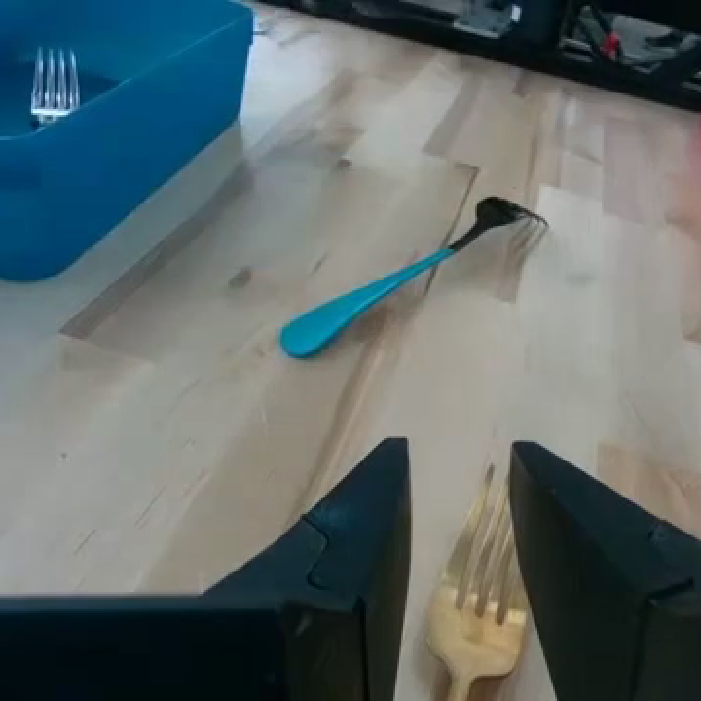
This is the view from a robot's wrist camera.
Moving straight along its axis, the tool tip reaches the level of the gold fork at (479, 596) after 6.0 centimetres.
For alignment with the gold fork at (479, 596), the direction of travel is right.
